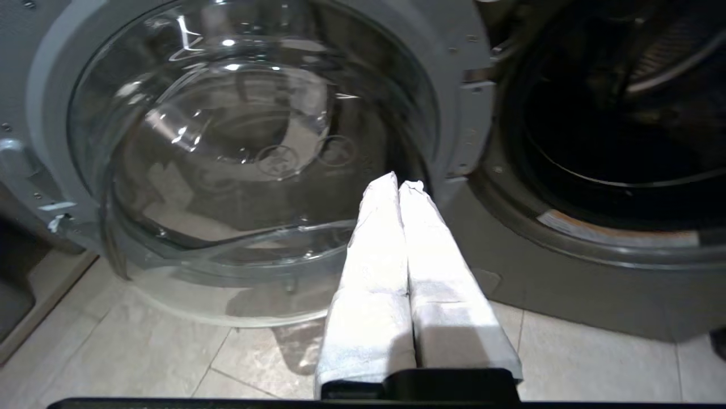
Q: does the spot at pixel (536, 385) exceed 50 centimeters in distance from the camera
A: yes
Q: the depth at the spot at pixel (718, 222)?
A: 55.5 centimeters
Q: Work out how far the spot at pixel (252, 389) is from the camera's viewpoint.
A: 82.7 centimeters
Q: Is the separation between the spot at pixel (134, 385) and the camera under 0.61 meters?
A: no
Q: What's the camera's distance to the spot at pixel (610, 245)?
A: 62.8 centimeters
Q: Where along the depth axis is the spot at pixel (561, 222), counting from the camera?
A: 63.6 centimeters
